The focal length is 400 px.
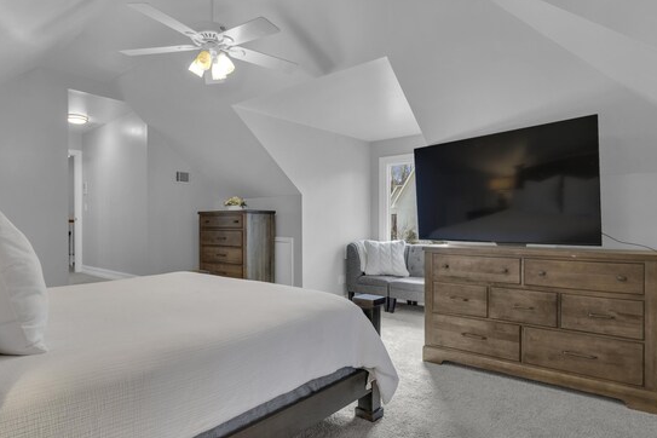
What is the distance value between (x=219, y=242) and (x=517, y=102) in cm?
365

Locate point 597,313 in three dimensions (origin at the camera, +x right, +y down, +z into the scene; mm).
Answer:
(1646, 584, 2462)

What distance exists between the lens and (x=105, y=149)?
656 cm

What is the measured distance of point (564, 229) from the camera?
2.62 metres

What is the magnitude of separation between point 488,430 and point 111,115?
6.26 meters

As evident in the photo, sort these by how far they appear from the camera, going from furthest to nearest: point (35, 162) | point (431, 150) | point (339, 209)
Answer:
point (339, 209) > point (35, 162) > point (431, 150)

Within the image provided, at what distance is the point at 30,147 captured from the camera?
4.23 metres

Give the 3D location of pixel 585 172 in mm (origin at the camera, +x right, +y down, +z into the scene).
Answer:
(1593, -287, 2523)

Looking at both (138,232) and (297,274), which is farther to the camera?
(138,232)

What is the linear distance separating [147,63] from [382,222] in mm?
3460

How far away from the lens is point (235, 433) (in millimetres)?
1464

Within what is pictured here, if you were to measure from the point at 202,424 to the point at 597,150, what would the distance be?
2.60 m

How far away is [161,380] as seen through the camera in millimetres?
1229

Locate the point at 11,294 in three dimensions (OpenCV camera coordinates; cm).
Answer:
(-95, 23, 119)

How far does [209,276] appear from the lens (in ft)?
9.29

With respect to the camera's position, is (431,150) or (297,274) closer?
(431,150)

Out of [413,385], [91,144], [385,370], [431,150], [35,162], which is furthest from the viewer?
[91,144]

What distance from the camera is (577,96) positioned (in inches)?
108

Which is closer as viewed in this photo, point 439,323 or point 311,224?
point 439,323

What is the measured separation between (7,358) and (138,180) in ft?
16.9

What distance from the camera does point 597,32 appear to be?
6.35 feet

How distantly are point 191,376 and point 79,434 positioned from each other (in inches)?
13.4

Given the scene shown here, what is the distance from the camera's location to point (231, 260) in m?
4.89
